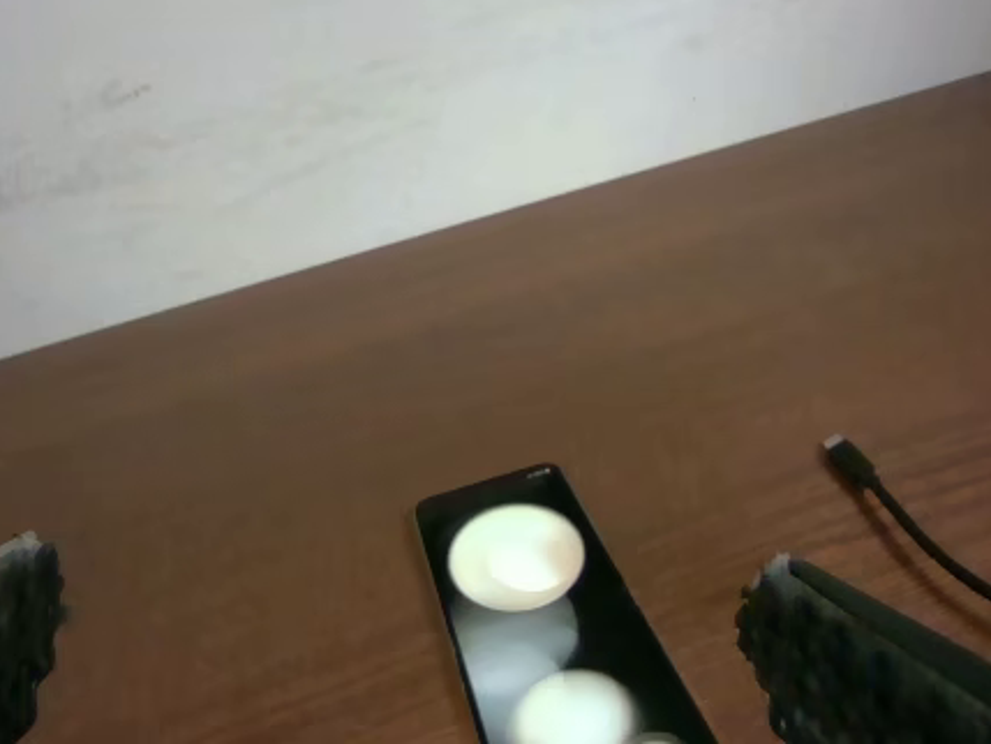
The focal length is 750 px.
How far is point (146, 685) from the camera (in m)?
0.30
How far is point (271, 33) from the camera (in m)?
0.55
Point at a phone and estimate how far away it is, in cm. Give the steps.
Location: (534, 652)
Opposite edges: (458, 655), (632, 601)
Size in pixels = √((632 − 458)² + (655 − 601)²) = 182 px
Physical size ≈ 7.0 cm
Depth = focal length × physical size / size in pixels = 750 × 7.0 / 182 = 28.8 cm
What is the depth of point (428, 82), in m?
0.59
